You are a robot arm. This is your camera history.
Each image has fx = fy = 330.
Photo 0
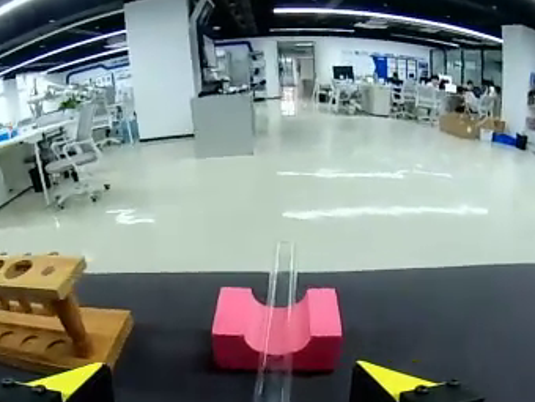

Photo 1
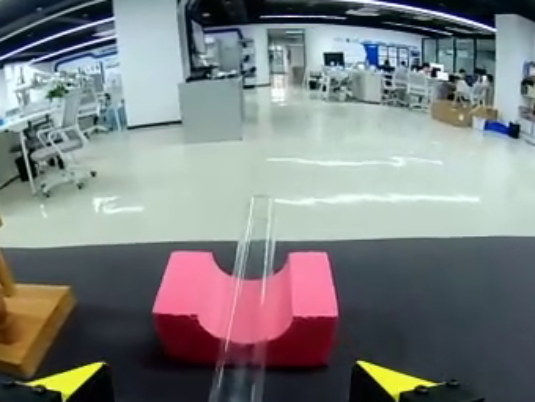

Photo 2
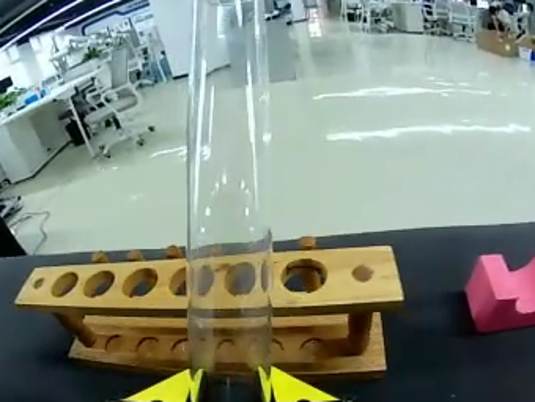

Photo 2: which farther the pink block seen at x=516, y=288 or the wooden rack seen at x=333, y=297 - the pink block
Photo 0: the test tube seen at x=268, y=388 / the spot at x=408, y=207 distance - 2.56 m
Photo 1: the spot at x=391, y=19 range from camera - 5.44 m
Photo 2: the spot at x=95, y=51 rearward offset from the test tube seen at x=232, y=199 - 3.70 m
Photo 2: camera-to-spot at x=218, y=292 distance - 0.09 m
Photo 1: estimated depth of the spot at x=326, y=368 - 0.14 m
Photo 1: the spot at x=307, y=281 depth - 0.15 m
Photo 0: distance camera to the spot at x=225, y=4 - 4.76 m
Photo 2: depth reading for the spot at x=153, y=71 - 4.71 m
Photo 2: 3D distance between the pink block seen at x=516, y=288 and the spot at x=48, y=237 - 2.33 m
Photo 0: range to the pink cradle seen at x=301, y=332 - 0.20 m
